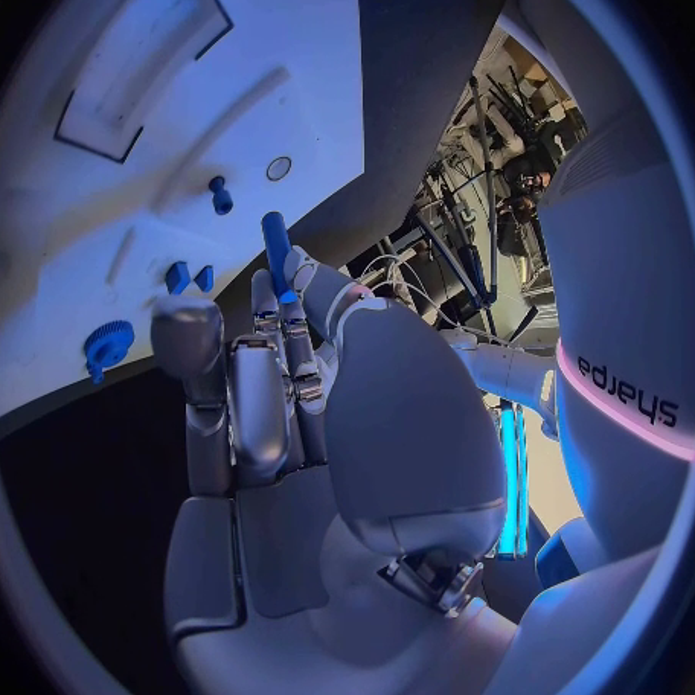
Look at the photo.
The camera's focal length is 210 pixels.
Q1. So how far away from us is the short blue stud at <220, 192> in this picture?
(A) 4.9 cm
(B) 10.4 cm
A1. B

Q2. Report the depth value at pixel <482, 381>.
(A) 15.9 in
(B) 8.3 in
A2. A

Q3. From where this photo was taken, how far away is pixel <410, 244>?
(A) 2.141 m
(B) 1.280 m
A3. B

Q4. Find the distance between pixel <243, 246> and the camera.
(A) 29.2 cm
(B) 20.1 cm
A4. B

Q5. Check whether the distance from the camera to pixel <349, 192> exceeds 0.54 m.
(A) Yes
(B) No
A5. B

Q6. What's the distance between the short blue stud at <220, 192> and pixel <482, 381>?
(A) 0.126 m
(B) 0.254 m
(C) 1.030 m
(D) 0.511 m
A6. D

